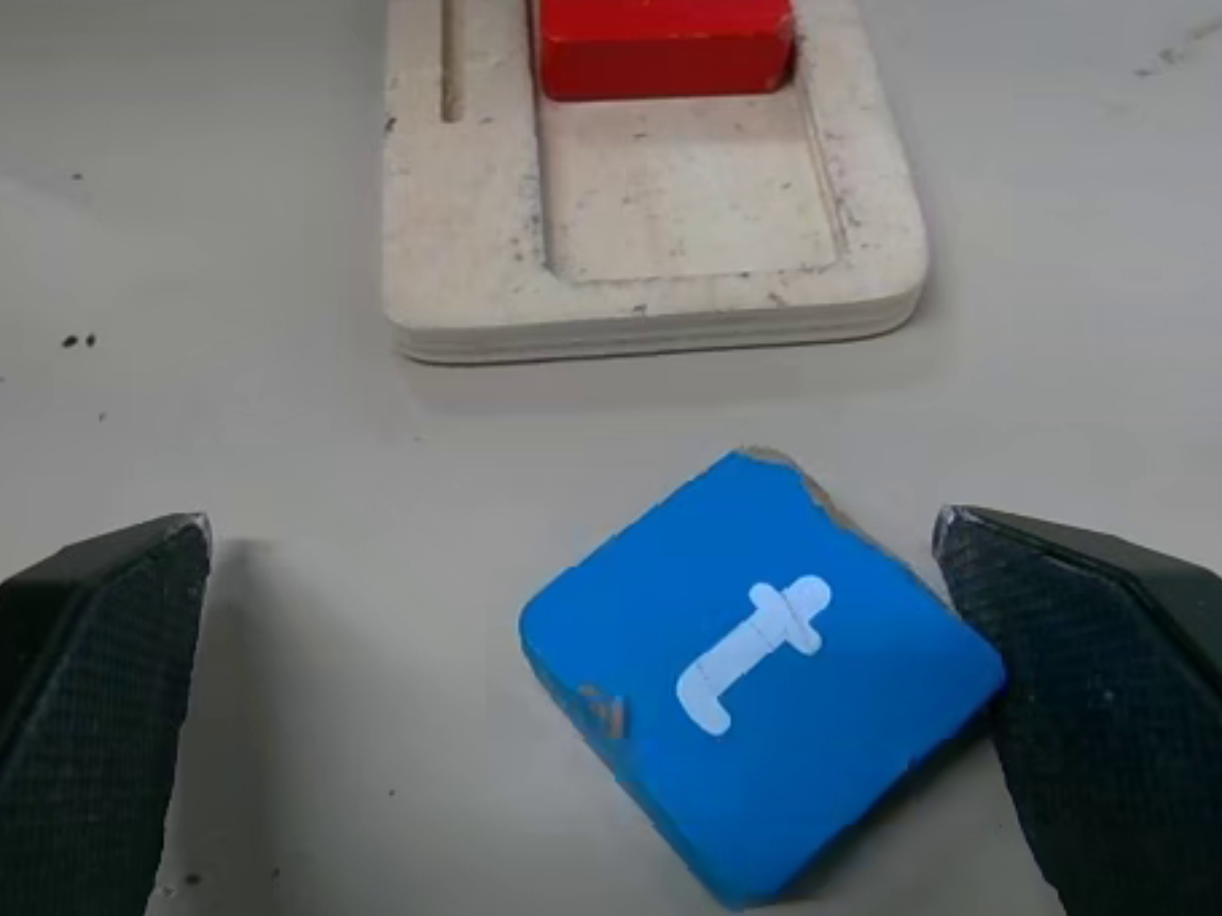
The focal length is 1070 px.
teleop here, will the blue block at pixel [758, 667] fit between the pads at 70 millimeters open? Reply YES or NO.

YES

